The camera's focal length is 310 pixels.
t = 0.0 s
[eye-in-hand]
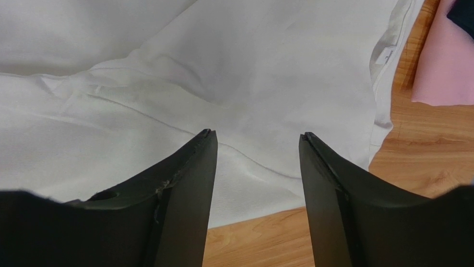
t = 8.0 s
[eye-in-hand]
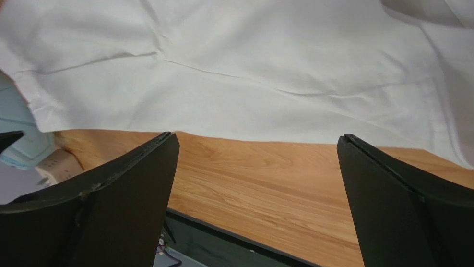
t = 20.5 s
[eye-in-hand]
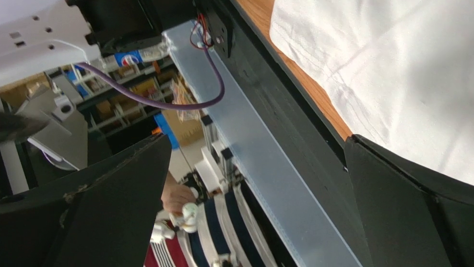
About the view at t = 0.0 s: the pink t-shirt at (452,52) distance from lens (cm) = 24.6
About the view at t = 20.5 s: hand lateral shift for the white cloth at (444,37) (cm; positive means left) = -8.6
